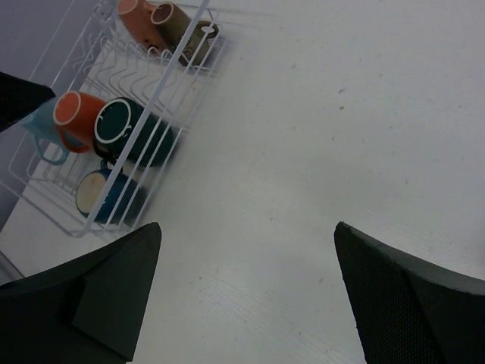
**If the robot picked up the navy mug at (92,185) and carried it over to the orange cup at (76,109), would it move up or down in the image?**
up

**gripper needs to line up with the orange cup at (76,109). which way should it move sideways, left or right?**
left

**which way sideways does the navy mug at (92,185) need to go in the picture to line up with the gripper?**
right

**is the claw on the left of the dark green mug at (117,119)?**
no

